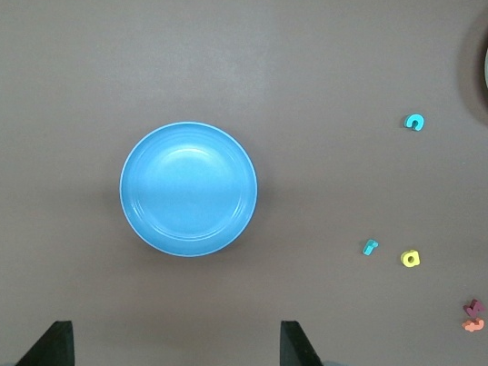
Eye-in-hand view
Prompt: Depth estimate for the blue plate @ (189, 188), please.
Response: ~52.5cm.

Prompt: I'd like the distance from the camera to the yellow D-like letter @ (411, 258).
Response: ~55.5cm.

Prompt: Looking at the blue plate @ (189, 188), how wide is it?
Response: ~20.0cm.

